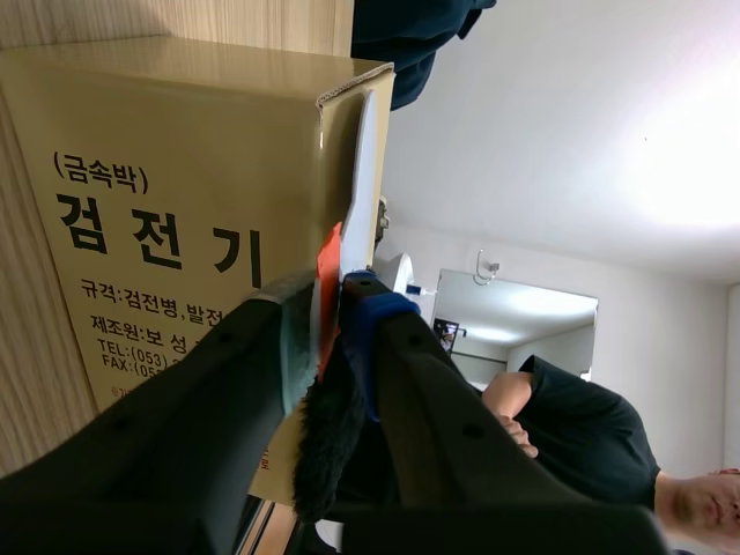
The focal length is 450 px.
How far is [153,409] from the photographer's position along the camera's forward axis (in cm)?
6.6

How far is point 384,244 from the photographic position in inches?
102.43

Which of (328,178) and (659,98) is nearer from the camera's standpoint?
(328,178)

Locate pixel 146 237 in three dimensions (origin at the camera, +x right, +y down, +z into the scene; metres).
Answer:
(-0.077, -0.012, 0.149)

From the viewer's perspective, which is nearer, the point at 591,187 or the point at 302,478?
the point at 302,478

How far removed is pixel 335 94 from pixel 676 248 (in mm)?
2354

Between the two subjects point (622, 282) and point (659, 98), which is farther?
point (622, 282)

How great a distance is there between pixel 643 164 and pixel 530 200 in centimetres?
49.3

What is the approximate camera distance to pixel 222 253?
145 mm

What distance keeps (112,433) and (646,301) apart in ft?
8.792

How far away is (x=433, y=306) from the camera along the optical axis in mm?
2520

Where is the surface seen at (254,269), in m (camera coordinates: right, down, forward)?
(-0.039, -0.002, 0.145)

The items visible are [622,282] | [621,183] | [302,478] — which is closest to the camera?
[302,478]

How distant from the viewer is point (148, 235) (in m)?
0.148

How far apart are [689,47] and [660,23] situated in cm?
11.1

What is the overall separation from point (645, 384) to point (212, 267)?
8.493 feet

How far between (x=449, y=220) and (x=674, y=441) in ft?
5.089

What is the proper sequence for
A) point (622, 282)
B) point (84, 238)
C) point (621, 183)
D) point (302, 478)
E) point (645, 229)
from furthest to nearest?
point (622, 282) → point (645, 229) → point (621, 183) → point (302, 478) → point (84, 238)

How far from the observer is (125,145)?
0.439 ft

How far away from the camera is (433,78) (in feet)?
4.580

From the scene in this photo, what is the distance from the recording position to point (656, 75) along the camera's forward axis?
3.910 ft

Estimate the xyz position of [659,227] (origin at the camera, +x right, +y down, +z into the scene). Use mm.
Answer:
(1201, -203, 1900)

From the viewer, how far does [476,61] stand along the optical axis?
1.297 meters
